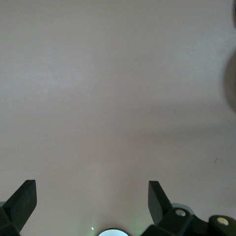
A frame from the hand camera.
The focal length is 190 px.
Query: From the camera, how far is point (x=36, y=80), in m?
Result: approximately 0.629 m
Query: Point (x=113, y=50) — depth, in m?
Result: approximately 0.621 m
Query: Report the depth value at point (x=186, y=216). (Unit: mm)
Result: approximately 103 mm
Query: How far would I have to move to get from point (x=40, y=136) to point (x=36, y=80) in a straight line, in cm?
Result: approximately 19.4 cm
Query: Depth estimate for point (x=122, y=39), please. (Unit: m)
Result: approximately 0.617 m
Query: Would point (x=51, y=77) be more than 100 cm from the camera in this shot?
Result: no
